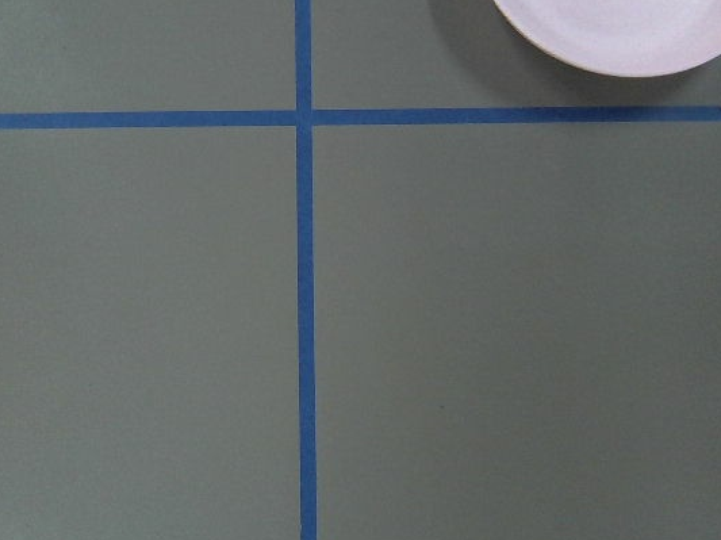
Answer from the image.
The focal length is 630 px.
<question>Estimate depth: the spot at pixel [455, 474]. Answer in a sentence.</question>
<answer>The spot at pixel [455, 474] is at a depth of 39.5 centimetres.</answer>
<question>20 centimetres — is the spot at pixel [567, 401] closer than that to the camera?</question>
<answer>no</answer>
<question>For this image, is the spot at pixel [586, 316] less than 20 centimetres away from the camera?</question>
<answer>no</answer>
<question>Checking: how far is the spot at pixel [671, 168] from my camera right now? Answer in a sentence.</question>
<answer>The camera is separated from the spot at pixel [671, 168] by 40.9 centimetres.</answer>
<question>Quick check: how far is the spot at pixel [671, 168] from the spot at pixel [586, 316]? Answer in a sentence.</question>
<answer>The spot at pixel [586, 316] lies at a distance from the spot at pixel [671, 168] of about 11.0 centimetres.</answer>
